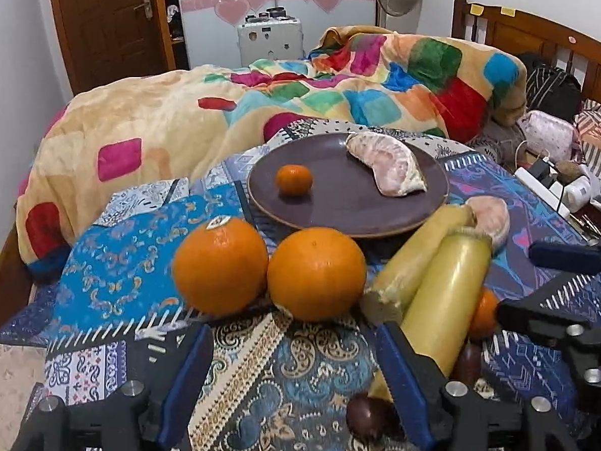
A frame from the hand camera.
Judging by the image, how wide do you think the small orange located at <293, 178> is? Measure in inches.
1.4 inches

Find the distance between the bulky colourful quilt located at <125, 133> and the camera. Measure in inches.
20.0 inches

